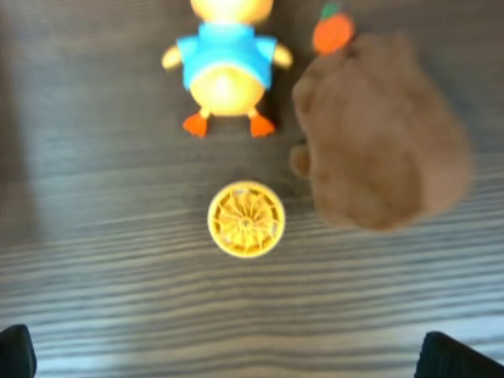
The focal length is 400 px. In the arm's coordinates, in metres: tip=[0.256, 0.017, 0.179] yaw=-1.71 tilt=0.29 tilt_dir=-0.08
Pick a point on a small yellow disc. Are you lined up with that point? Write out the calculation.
Small yellow disc: pixel (245, 207)
Spot straight below the gripper: (238, 219)
Offset right in the image ≈ 0.005 m
Offset up in the image ≈ 0.008 m
Image right, in the arm's axes = (cos(yaw), sin(yaw)) = (cos(-1.71), sin(-1.71)) = (-0.139, -0.990)
Image up, in the arm's axes = (-sin(yaw), cos(yaw)) = (0.990, -0.139)
Move = offset right × image right + offset up × image up = 0.005 × (-0.139, -0.990) + 0.008 × (0.990, -0.139) = (0.007, -0.006) m
New position = tip + move = (0.256, 0.017) + (0.007, -0.006) = (0.263, 0.011) m
Distance to move = √(0.007² + (-0.006)²) = 0.009 m
Lined up (within 0.02 m)? 0.009 < 0.02, so yes
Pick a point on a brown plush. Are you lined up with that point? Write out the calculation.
Brown plush: pixel (384, 160)
Spot straight below the gripper: (238, 219)
Offset right in the image ≈ 0.075 m
Offset up in the image ≈ 0.041 m
Image right, in the arm's axes = (cos(yaw), sin(yaw)) = (cos(-1.71), sin(-1.71)) = (-0.139, -0.990)
Image up, in the arm's axes = (-sin(yaw), cos(yaw)) = (0.990, -0.139)
Move = offset right × image right + offset up × image up = 0.075 × (-0.139, -0.990) + 0.041 × (0.990, -0.139) = (0.030, -0.080) m
New position = tip + move = (0.256, 0.017) + (0.030, -0.080) = (0.286, -0.063) m
Distance to move = √(0.030² + (-0.080)²) = 0.085 m
Lined up (within 0.02 m)? 0.085 ≥ 0.02, so no
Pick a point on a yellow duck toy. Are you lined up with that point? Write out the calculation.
Yellow duck toy: pixel (227, 56)
Spot straight below the gripper: (238, 219)
Offset right in the image ≈ -0.007 m
Offset up in the image ≈ 0.099 m
Image right, in the arm's axes = (cos(yaw), sin(yaw)) = (cos(-1.71), sin(-1.71)) = (-0.139, -0.990)
Image up, in the arm's axes = (-sin(yaw), cos(yaw)) = (0.990, -0.139)
Move = offset right × image right + offset up × image up = -0.007 × (-0.139, -0.990) + 0.099 × (0.990, -0.139) = (0.099, -0.007) m
New position = tip + move = (0.256, 0.017) + (0.099, -0.007) = (0.355, 0.010) m
Distance to move = √(0.099² + (-0.007)²) = 0.099 m
Lined up (within 0.02 m)? 0.099 ≥ 0.02, so no
